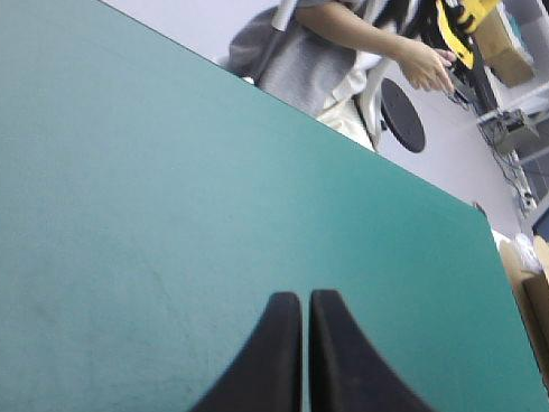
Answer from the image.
Q: Straight-line distance, the surface at 138,83 to the surface at 171,134 (m)? Roughly is fine.
A: 0.05
Q: Straight-line distance, the surface at 25,278 to the surface at 49,54 (m)? Roughly is fine.
A: 0.19
Q: Straight-line distance, the surface at 416,356 to the surface at 92,343 (m)? Roughly is fine.
A: 0.43
Q: Find the depth of the surface at 416,356. Use m. Roughly is fine.
A: 0.67
Q: I want to know how far the surface at 401,340 is from the camera. Use m. Roughly is fine.
A: 0.66
Q: Looking at this photo, is the surface at 25,278 farther from the camera than the surface at 49,54? (Y/N)
A: N
